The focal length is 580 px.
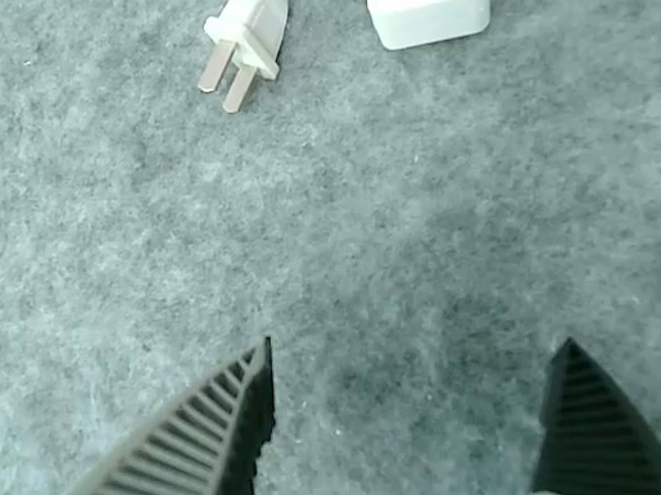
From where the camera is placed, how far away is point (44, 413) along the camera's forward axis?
174 mm

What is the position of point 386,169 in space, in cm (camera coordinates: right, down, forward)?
(1.5, -2.0, 15.3)

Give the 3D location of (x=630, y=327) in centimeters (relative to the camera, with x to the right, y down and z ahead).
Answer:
(6.8, 1.8, 13.4)

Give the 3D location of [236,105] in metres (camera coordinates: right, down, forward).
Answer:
(-0.026, -0.040, 0.165)

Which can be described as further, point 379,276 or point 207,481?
point 379,276

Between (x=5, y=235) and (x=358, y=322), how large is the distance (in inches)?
4.71

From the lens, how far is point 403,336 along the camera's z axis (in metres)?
0.147

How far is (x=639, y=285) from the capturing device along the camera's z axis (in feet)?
0.441

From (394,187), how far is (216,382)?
7.1cm

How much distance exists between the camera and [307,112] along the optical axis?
0.532ft

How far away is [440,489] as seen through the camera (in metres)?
0.142

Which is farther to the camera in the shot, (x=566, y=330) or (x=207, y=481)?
(x=566, y=330)

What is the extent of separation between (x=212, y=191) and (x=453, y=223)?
69mm

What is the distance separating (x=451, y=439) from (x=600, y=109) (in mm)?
87

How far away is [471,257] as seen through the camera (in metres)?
0.145

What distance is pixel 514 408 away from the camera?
13.9cm

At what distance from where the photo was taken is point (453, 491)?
0.463ft

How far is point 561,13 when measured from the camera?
0.146 metres

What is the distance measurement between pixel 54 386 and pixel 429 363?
11.1cm

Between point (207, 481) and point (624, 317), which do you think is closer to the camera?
point (207, 481)
